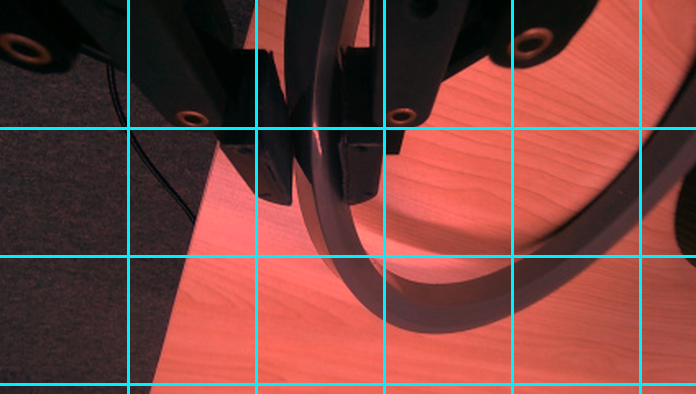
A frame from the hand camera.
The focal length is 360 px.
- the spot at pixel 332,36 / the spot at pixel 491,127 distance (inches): 5.4
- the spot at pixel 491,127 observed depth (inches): 7.6
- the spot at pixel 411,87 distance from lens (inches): 2.5
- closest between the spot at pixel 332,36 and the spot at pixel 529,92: spot at pixel 332,36
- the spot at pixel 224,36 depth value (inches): 2.9
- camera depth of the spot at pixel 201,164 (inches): 32.3
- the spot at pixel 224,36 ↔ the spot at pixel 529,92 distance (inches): 6.7
